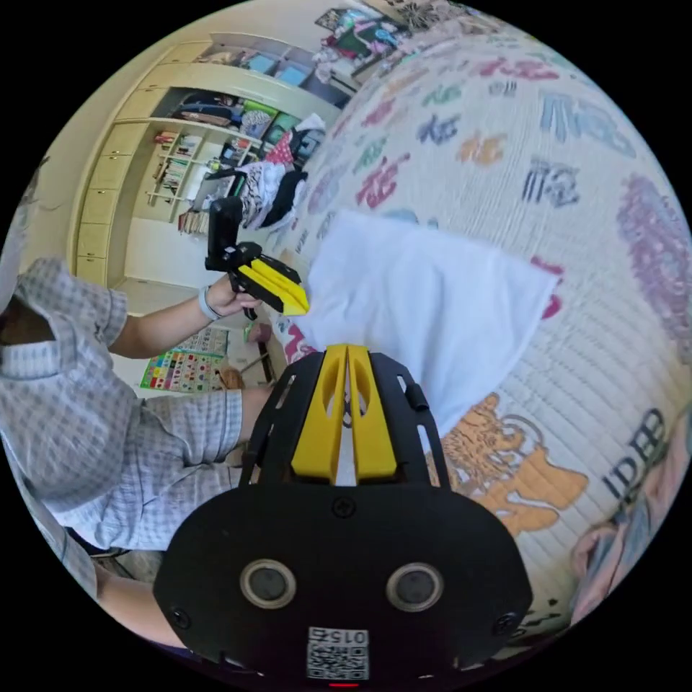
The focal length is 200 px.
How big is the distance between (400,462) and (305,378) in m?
0.056

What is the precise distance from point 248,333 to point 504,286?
6.269 feet

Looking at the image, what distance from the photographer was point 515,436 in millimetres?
100

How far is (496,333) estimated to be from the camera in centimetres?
12.0

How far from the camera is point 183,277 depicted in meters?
1.921

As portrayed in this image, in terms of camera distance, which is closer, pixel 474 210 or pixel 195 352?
pixel 474 210

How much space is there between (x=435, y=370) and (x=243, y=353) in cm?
182.2

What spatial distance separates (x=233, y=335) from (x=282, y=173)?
1.680 meters

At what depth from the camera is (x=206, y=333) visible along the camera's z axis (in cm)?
165.4

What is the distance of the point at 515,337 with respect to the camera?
0.359 feet

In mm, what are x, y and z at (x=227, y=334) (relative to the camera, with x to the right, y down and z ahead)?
(-1173, -156, 1786)

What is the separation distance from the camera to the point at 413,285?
0.573 feet

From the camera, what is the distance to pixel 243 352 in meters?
1.694

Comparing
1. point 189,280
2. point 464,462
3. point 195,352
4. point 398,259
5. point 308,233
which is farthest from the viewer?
point 189,280

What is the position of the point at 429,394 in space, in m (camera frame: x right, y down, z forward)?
(0.067, 0.036, 0.155)

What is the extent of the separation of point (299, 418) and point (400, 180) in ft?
0.948

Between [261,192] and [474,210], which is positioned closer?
[474,210]

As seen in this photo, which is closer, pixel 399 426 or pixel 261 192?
pixel 399 426

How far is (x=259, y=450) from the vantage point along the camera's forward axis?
0.064 meters

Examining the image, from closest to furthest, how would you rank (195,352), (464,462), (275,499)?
(275,499) < (464,462) < (195,352)

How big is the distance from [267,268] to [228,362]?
1.545 m

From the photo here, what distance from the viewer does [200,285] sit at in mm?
2093

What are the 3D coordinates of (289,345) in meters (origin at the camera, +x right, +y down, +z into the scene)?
(-0.114, -0.010, 0.390)
